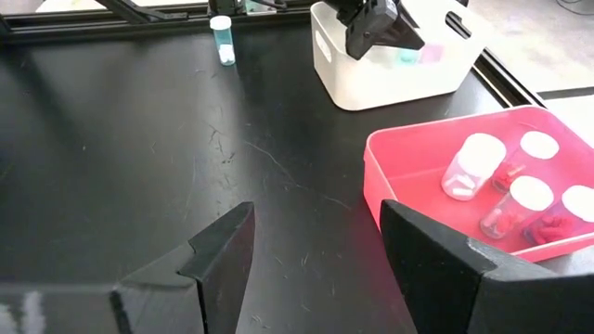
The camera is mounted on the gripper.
In gripper-forward terms, how far away is the round white cap at column 481, row 154 from the tips?
approx. 5.7 inches

Would you need to slide right to line up with the round white cap at column 481, row 154?
yes

